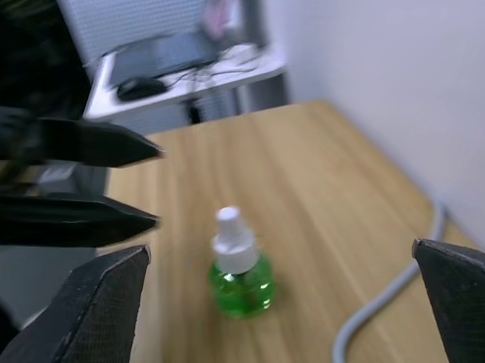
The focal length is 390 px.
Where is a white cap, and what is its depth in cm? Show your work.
Location: (234, 242)
Edges: (213, 246), (252, 234)
Apparent span = sqrt((252 - 213)**2 + (246 - 234)**2) = 41 px
True span ~ 2.6 cm
Depth = focal length * true span / apparent span = 390 * 2.6 / 41 = 24.7 cm
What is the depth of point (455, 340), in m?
0.085
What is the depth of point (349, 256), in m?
0.307
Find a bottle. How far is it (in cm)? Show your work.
Location: (241, 276)
Edges: (210, 269), (263, 255)
Apparent span = sqrt((263 - 210)**2 + (269 - 255)**2) = 55 px
True span ~ 3.7 cm
Depth = focal length * true span / apparent span = 390 * 3.7 / 55 = 26.2 cm
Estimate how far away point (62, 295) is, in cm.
7.3
